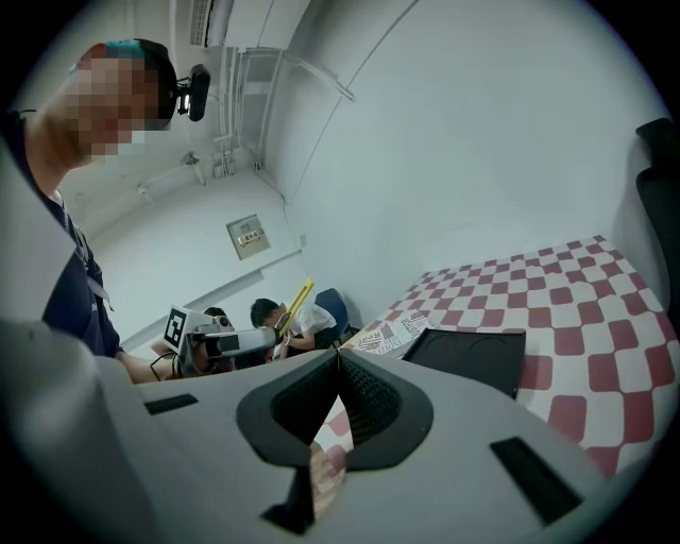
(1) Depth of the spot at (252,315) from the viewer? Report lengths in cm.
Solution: approx. 111.6 centimetres
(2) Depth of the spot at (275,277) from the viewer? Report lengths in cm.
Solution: approx. 223.1 centimetres
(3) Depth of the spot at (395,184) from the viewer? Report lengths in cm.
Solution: approx. 92.0 centimetres
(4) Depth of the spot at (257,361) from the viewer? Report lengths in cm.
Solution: approx. 20.6 centimetres
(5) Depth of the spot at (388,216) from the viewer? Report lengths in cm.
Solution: approx. 108.2 centimetres
